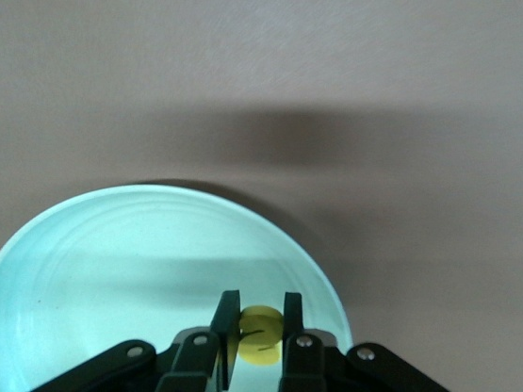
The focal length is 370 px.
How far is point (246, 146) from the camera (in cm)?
19.0
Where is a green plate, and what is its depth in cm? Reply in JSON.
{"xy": [125, 266], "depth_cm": 20.4}
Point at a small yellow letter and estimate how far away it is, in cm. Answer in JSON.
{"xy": [259, 341], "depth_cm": 14.0}
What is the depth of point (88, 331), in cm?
21.5
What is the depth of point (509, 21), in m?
0.170
